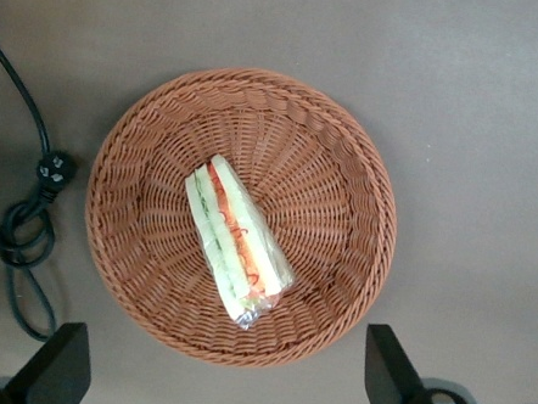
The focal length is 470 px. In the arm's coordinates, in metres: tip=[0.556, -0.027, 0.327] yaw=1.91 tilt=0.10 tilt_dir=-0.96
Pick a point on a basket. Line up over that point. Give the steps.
Basket: at (309, 167)
Spot straight below the gripper: (281, 172)
Error right in the image ≈ 0.028 m
Error up in the image ≈ 0.005 m
Image right, in the arm's axes = (cos(yaw), sin(yaw)) = (cos(1.91), sin(1.91)) = (-0.333, 0.943)
Image up, in the arm's axes = (-sin(yaw), cos(yaw)) = (-0.943, -0.333)
Move = error right × image right + error up × image up = 0.028 × (-0.333, 0.943) + 0.005 × (-0.943, -0.333) = (-0.014, 0.025) m
New position = tip + move = (0.556, -0.027) + (-0.014, 0.025) = (0.542, -0.002) m
Length of the move = √((-0.014)² + 0.025²) = 0.029 m
Lined up before the move (within 0.02 m)? 0.029 ≥ 0.02, so no
